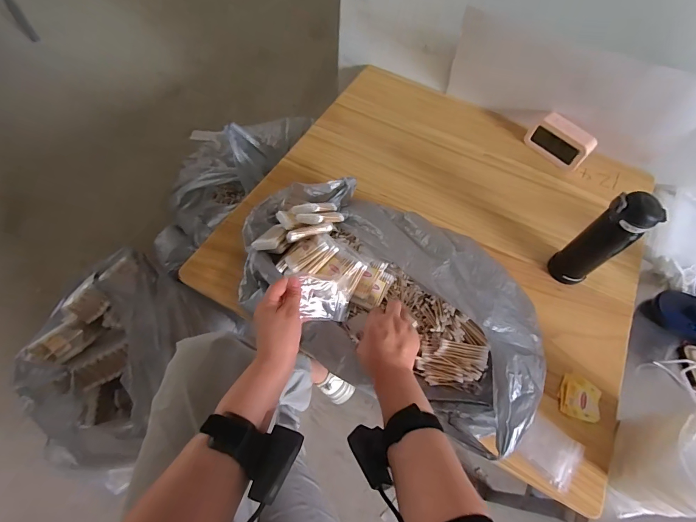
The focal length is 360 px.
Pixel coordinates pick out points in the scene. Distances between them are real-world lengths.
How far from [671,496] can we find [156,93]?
2.140 m

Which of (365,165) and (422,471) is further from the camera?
(365,165)

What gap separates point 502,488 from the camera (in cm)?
94.7

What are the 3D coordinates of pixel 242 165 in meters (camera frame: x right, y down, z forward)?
(-0.252, -0.228, 0.856)

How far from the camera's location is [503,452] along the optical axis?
0.463 m

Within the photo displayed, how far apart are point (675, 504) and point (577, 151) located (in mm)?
664

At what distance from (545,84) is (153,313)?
3.545ft

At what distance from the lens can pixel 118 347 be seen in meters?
0.921

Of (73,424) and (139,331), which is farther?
(139,331)

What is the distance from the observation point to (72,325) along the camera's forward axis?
894 millimetres

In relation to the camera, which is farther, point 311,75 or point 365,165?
point 311,75

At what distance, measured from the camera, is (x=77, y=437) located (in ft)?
2.295

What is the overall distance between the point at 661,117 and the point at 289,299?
0.863m

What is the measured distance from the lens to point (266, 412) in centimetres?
40.2

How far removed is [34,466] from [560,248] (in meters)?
1.612

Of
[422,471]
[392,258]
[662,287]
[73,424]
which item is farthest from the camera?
[662,287]

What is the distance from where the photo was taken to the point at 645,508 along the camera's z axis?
57.0 centimetres

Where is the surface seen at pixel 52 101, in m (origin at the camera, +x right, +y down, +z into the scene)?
(-1.408, -0.758, 1.713)

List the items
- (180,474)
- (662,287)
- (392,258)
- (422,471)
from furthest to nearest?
(662,287) > (392,258) > (422,471) > (180,474)

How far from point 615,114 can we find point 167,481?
3.465ft

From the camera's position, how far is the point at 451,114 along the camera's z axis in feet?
3.061

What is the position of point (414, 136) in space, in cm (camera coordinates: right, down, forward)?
(16.5, -31.0, 89.6)

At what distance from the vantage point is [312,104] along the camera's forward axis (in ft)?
5.532
